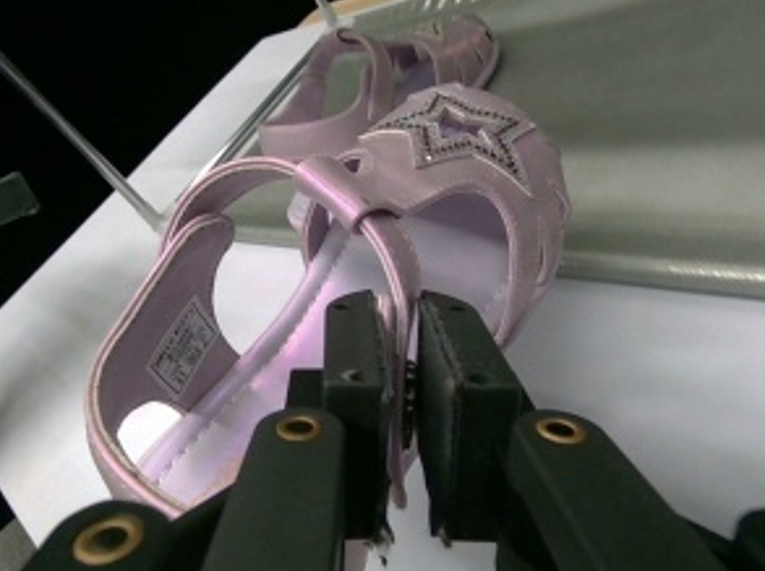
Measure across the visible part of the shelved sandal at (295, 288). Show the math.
Real span ≈ 14.8 cm
Opposite edges: (86, 399), (557, 151)
Apparent span = √((557 − 86)² + (399 − 151)²) = 532 px
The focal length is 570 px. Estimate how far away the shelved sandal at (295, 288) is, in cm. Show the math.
Distance = focal length × real span ÷ apparent span = 570 × 14.8 ÷ 532 = 15.9 cm
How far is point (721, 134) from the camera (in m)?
0.217
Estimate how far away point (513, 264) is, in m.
0.148
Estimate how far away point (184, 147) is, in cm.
54.9
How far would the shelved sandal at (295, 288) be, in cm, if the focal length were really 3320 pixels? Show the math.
Distance = focal length × real span ÷ apparent span = 3320 × 14.8 ÷ 532 = 92.4 cm
